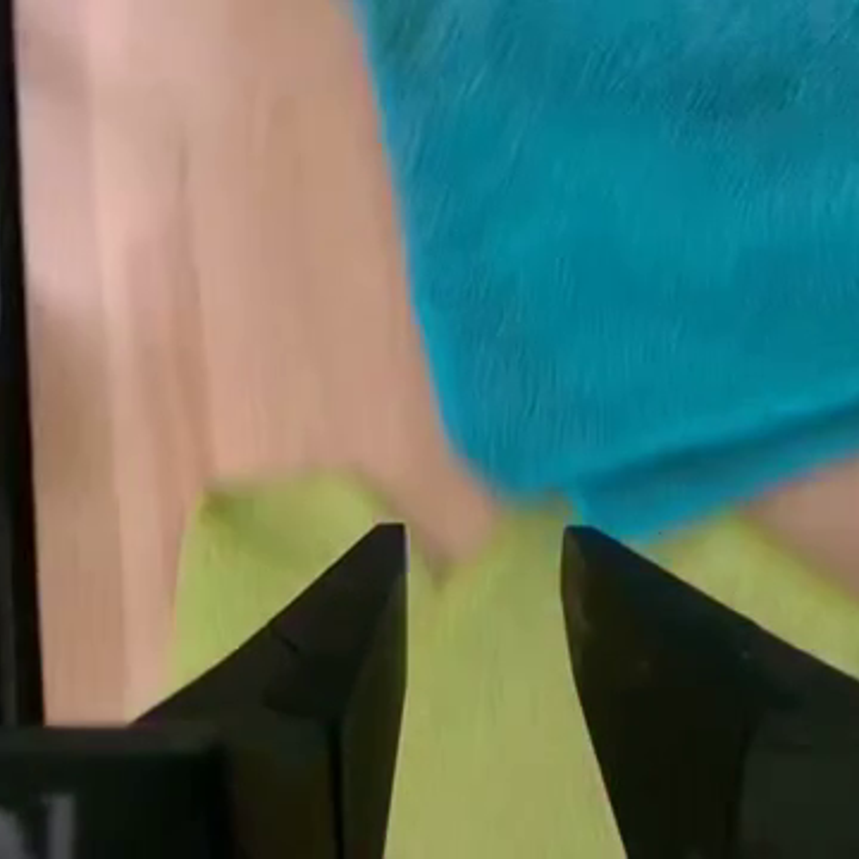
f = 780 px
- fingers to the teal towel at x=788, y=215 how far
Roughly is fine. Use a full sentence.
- The separation between the fingertips and the teal towel at x=788, y=215 measures 13 cm.
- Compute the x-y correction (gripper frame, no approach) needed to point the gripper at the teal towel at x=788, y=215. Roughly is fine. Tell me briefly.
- You'd move 8 cm to the right and 4 cm up.
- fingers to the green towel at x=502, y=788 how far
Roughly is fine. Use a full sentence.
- The separation between the fingertips and the green towel at x=502, y=788 measures 10 cm.
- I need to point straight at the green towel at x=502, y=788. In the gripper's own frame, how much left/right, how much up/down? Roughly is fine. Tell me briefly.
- It's 1 cm to the right and 9 cm down.
